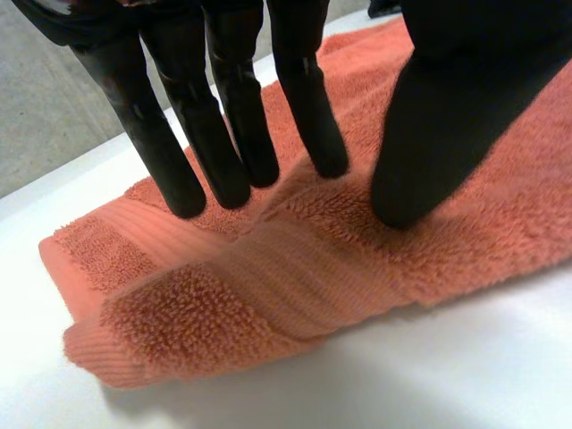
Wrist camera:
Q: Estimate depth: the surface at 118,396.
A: 12.7 cm
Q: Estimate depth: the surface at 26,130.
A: 51.0 cm
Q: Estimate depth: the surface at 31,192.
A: 45.8 cm
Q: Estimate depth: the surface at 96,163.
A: 46.1 cm
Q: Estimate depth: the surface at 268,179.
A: 14.6 cm
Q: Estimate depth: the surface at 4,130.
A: 49.4 cm
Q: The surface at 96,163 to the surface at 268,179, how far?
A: 40.3 cm
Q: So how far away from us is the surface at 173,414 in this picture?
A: 11.5 cm
